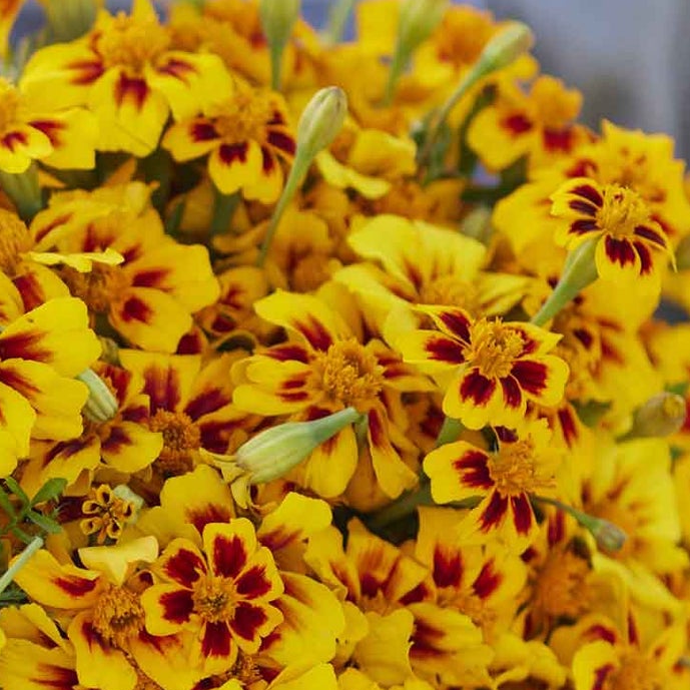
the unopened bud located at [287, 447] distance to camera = 23.1 inches.
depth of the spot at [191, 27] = 26.1 inches.
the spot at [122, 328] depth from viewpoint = 24.6 inches.
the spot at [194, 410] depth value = 24.6 inches.
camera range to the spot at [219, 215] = 26.1 inches.
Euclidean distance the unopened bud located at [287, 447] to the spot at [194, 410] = 1.6 inches.
